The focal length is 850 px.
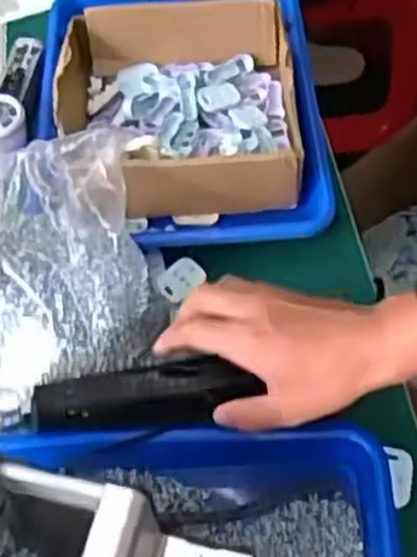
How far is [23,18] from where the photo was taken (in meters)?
0.874

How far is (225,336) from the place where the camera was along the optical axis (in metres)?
0.546

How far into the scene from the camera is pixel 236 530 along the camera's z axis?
58.5cm

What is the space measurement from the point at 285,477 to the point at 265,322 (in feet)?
0.408

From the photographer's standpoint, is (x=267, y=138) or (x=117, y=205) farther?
(x=267, y=138)

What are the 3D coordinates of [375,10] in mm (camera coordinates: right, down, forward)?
(279, -446, 1387)

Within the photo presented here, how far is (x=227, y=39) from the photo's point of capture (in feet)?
2.543

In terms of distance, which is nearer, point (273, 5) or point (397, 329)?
point (397, 329)

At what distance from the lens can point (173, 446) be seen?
1.968ft

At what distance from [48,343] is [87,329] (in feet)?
0.092

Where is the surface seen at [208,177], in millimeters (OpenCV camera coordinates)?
(0, -80, 672)

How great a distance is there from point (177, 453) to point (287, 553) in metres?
0.097

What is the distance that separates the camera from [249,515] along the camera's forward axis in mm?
591

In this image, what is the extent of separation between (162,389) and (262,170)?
0.189 metres

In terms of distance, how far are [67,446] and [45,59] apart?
1.264 feet

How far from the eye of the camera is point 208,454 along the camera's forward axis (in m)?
0.604

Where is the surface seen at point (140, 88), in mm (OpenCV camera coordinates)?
(-61, -171, 762)

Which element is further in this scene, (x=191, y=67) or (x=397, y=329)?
(x=191, y=67)

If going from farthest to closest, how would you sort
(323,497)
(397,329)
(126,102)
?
(126,102)
(323,497)
(397,329)

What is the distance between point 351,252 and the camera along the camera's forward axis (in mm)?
700

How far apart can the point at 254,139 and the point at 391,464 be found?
0.957 ft

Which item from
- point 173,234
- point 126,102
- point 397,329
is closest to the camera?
point 397,329

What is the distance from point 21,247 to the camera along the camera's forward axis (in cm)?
63.1
